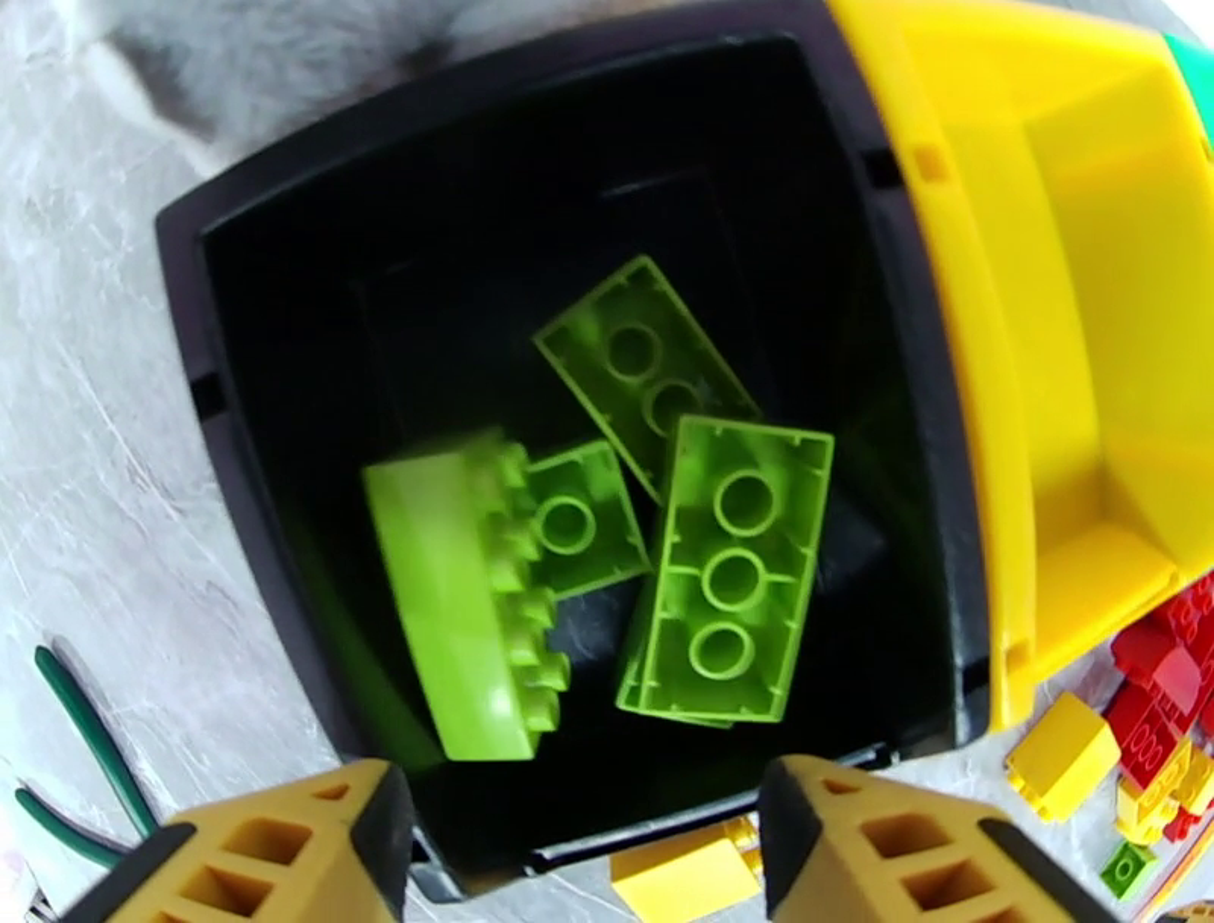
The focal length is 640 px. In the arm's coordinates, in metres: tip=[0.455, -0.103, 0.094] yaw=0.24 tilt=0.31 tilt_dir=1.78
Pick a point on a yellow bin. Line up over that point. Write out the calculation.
Yellow bin: at (1047, 132)
Going straight down, the gripper lands at: (592, 601)
Offset right in the picture ≈ 0.144 m
Offset up in the picture ≈ 0.148 m
Picture right, in the arm's axes = (cos(yaw), sin(yaw)) = (cos(0.24), sin(0.24)) = (0.971, 0.238)
Picture up, in the arm's axes = (-sin(yaw), cos(yaw)) = (-0.238, 0.971)
Move = offset right × picture right + offset up × picture up = 0.144 × (0.971, 0.238) + 0.148 × (-0.238, 0.971) = (0.105, 0.178) m
New position = tip + move = (0.455, -0.103) + (0.105, 0.178) = (0.560, 0.075) m
Length of the move = √(0.105² + 0.178²) = 0.207 m
Lined up already (within 0.02 m)? 0.207 ≥ 0.02, so no
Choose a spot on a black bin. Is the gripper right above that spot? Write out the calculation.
Black bin: at (364, 280)
Going straight down, the gripper lands at: (592, 601)
Offset right in the picture ≈ -0.061 m
Offset up in the picture ≈ 0.087 m
Picture right, in the arm's axes = (cos(yaw), sin(yaw)) = (cos(0.24), sin(0.24)) = (0.971, 0.238)
Picture up, in the arm's axes = (-sin(yaw), cos(yaw)) = (-0.238, 0.971)
Move = offset right × picture right + offset up × picture up = -0.061 × (0.971, 0.238) + 0.087 × (-0.238, 0.971) = (-0.080, 0.070) m
New position = tip + move = (0.455, -0.103) + (-0.080, 0.070) = (0.375, -0.033) m
Length of the move = √((-0.080)² + 0.070²) = 0.106 m
Lined up (within 0.02 m)? 0.106 ≥ 0.02, so no
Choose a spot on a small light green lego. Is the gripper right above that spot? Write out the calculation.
Small light green lego: at (630, 351)
Going straight down, the gripper lands at: (592, 601)
Offset right in the picture ≈ 0.008 m
Offset up in the picture ≈ 0.066 m
Picture right, in the arm's axes = (cos(yaw), sin(yaw)) = (cos(0.24), sin(0.24)) = (0.971, 0.238)
Picture up, in the arm's axes = (-sin(yaw), cos(yaw)) = (-0.238, 0.971)
Move = offset right × picture right + offset up × picture up = 0.008 × (0.971, 0.238) + 0.066 × (-0.238, 0.971) = (-0.008, 0.066) m
New position = tip + move = (0.455, -0.103) + (-0.008, 0.066) = (0.447, -0.037) m
Length of the move = √((-0.008)² + 0.066²) = 0.066 m
Lined up (within 0.02 m)? 0.066 ≥ 0.02, so no
